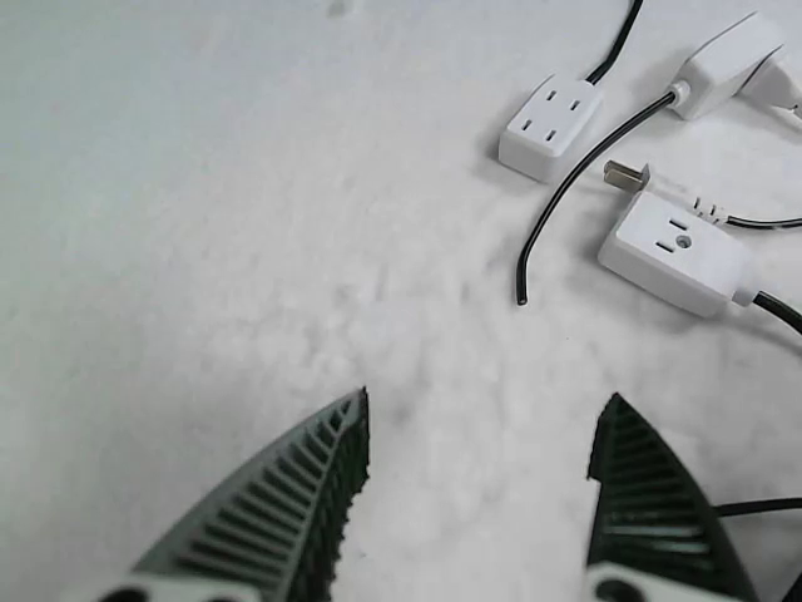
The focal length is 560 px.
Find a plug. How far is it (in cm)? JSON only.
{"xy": [539, 141], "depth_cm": 24.3}
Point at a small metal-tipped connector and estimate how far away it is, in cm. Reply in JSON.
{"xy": [619, 176], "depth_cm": 24.0}
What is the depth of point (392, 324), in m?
0.227
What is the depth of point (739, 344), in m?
0.213
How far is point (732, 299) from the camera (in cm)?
20.9
